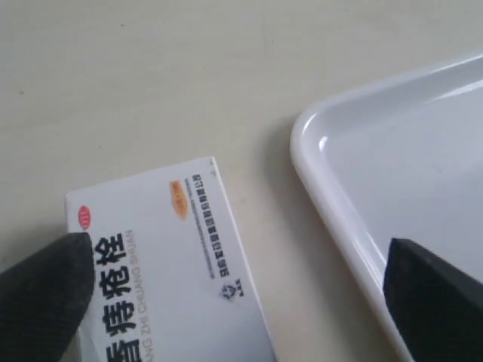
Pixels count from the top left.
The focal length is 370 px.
To be in line with the box @ column 166, row 256, the fingertips should slide 1.0 in left.
For the arm to point straight at the box @ column 166, row 256, its up/down shift in the gripper's own frame is 0.1 in up.
